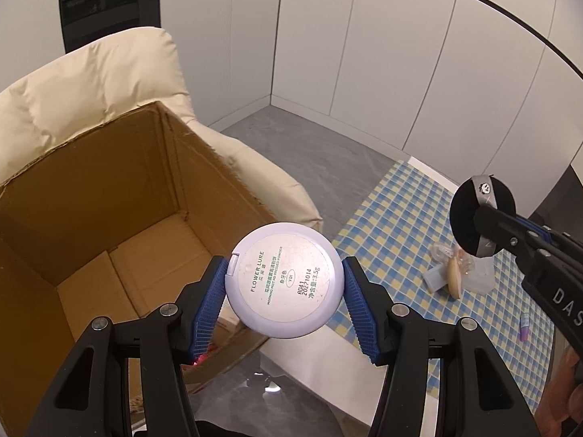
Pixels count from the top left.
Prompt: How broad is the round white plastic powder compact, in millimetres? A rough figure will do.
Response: 55

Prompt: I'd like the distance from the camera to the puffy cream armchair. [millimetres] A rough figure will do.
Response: 325

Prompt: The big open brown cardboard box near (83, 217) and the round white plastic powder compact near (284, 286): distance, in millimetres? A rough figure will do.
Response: 331

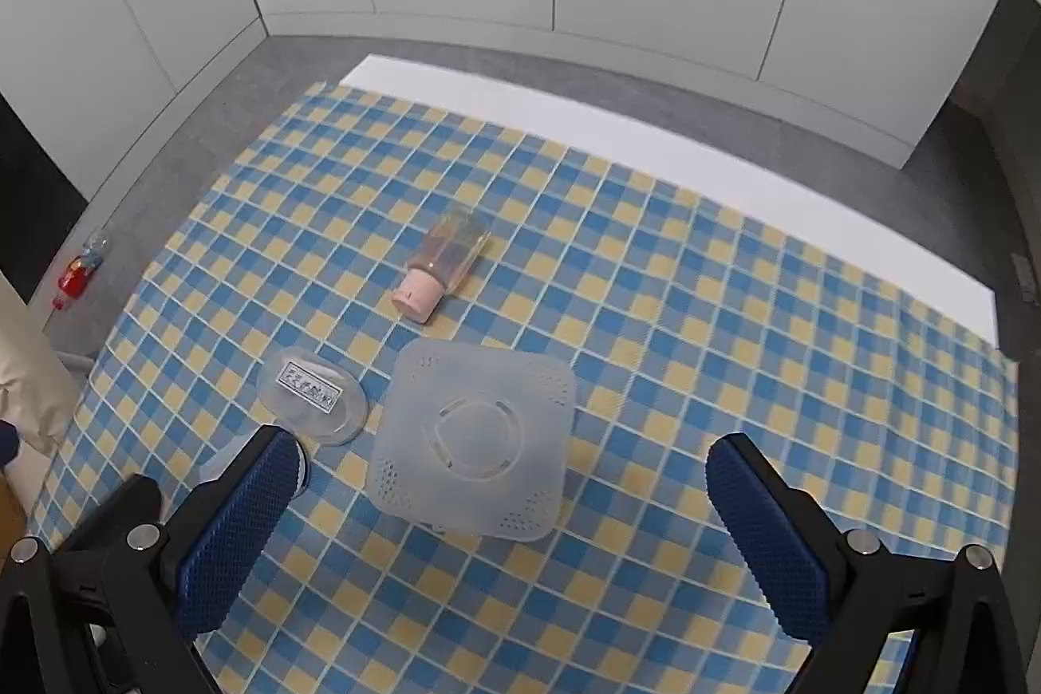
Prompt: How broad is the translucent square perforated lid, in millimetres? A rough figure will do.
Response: 79

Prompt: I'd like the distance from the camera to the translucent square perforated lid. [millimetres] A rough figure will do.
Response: 190

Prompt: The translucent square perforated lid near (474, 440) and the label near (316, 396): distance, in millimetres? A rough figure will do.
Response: 79

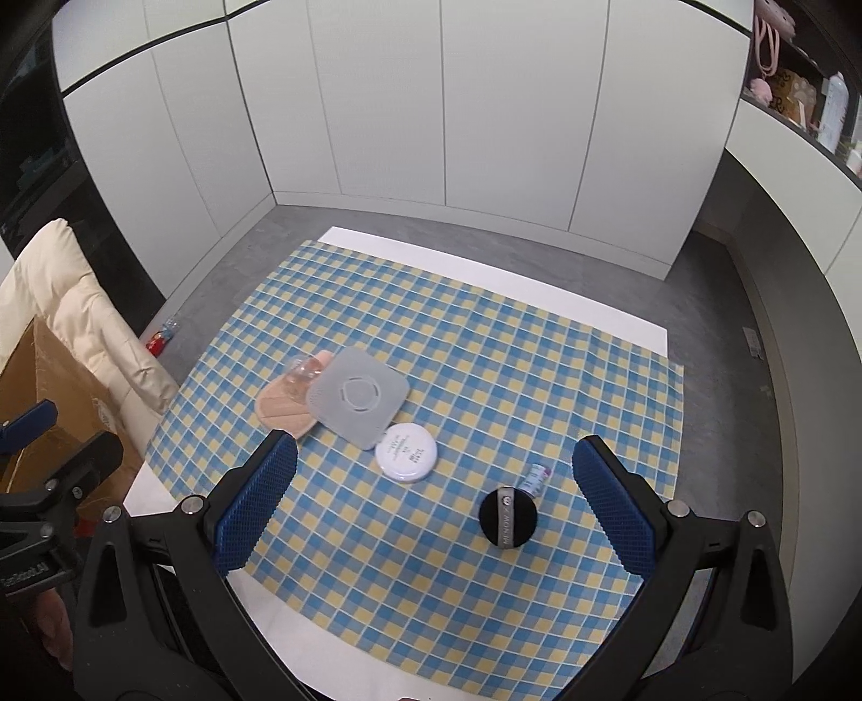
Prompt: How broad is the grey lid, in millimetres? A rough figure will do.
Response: 80

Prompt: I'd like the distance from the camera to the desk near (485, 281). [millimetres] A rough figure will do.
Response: 435

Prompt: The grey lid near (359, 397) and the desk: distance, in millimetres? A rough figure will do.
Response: 234

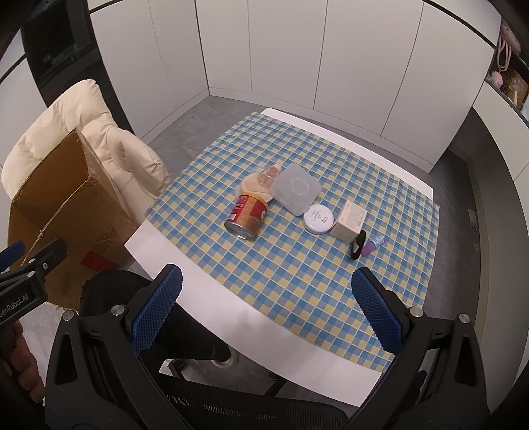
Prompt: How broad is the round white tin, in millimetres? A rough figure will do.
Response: 54

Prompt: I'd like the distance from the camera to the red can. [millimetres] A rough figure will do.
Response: 324

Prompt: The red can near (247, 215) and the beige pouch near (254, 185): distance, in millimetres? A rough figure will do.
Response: 73

